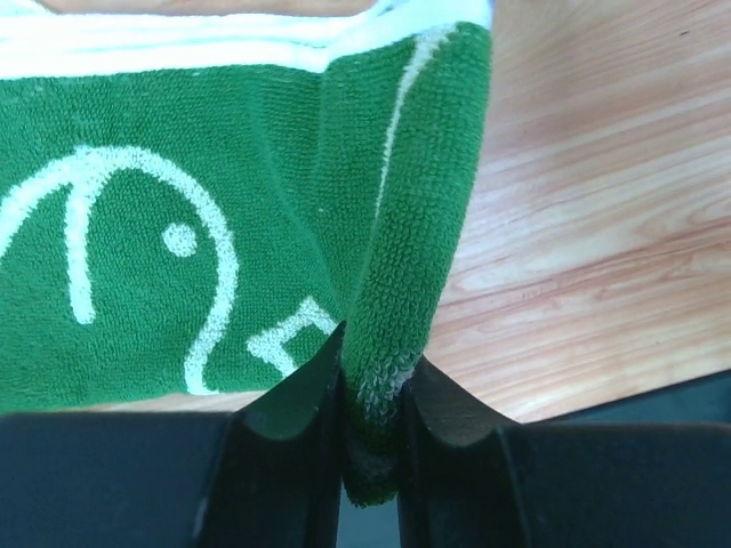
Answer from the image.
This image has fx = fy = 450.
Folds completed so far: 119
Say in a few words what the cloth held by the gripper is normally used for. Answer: Drying things
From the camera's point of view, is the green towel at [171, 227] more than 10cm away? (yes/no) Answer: Yes
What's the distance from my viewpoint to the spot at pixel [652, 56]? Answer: 16cm
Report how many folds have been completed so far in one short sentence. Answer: 119 folds have been completed so far.
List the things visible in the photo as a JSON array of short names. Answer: ["towel", "gripper fingers", "wood-grain surface"]
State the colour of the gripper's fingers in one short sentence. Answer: The gripper's fingers are black.
